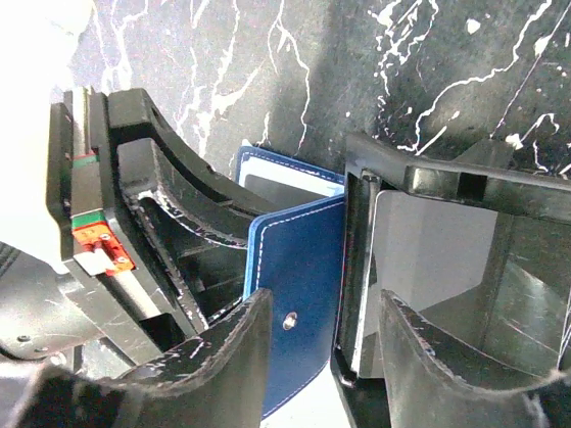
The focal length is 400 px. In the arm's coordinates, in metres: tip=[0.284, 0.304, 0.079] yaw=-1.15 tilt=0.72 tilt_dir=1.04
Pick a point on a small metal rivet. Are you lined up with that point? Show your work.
Small metal rivet: at (291, 319)
Spot straight below the gripper: (386, 251)
Error right in the image ≈ -0.021 m
Error up in the image ≈ -0.015 m
Image right, in the arm's axes = (cos(yaw), sin(yaw)) = (cos(-1.15), sin(-1.15)) = (0.408, -0.913)
Image up, in the arm's axes = (-sin(yaw), cos(yaw)) = (0.913, 0.408)
Move = error right × image right + error up × image up = -0.021 × (0.408, -0.913) + (-0.015) × (0.913, 0.408) = (-0.022, 0.013) m
New position = tip + move = (0.284, 0.304) + (-0.022, 0.013) = (0.262, 0.317) m
Distance to move = √((-0.022)² + 0.013²) = 0.026 m
Lined up (within 0.02 m)? 0.026 ≥ 0.02, so no
